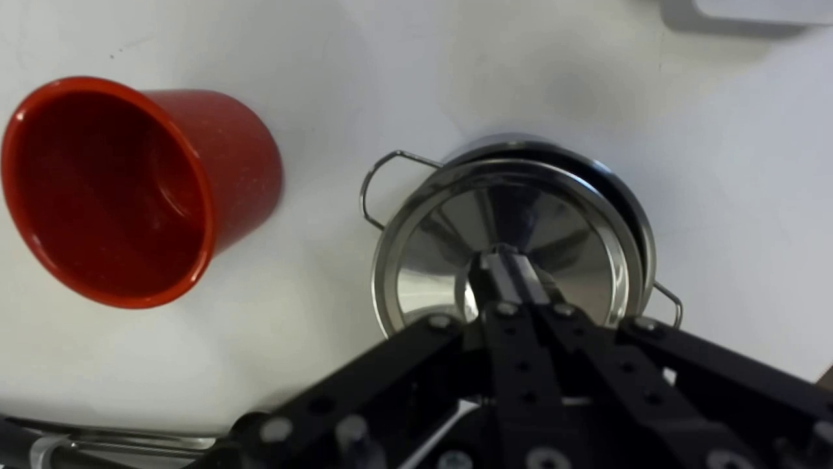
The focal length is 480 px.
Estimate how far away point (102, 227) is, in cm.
22.5
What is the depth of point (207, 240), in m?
0.183
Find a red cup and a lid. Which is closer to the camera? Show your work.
Red cup: at (143, 168), depth ≈ 25.9 cm
Lid: at (513, 204), depth ≈ 17.3 cm
Compare the depths: 17.3 < 25.9
Closer to the camera: lid
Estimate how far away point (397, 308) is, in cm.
18.9
